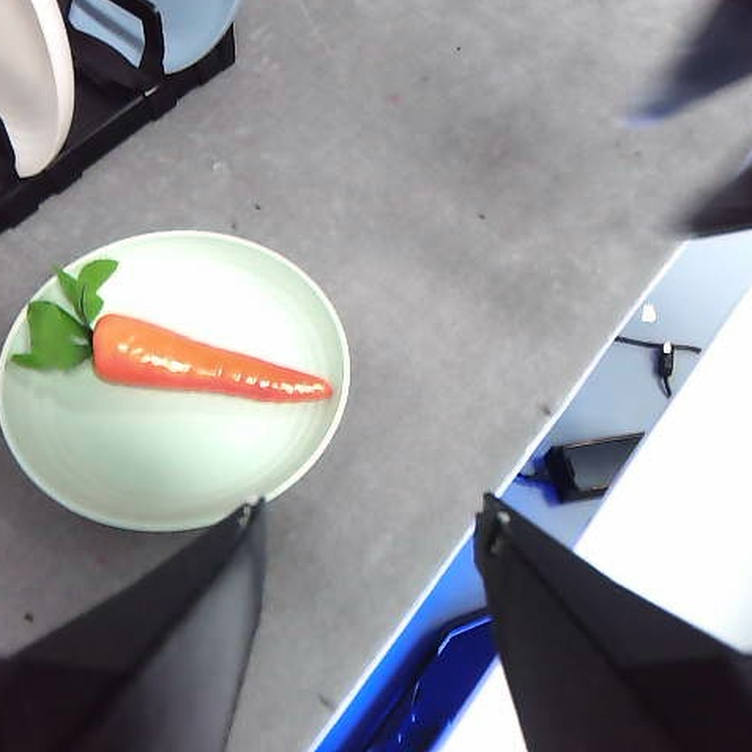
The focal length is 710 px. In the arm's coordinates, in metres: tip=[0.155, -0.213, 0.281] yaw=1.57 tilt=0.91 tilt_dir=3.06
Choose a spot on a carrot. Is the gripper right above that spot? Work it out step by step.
Carrot: pixel (131, 350)
Spot straight below the gripper: (327, 706)
Offset right in the image ≈ -0.118 m
Offset up in the image ≈ 0.182 m
Image right, in the arm's axes = (cos(yaw), sin(yaw)) = (cos(1.57), sin(1.57)) = (0.001, 1.000)
Image up, in the arm's axes = (-sin(yaw), cos(yaw)) = (-1.000, 0.001)
Move = offset right × image right + offset up × image up = -0.118 × (0.001, 1.000) + 0.182 × (-1.000, 0.001) = (-0.182, -0.118) m
Target = tip + move = (0.155, -0.213) + (-0.182, -0.118) = (-0.027, -0.331) m
Length of the move = √((-0.182)² + (-0.118)²) = 0.217 m
Lined up (within 0.02 m)? 0.217 ≥ 0.02, so no
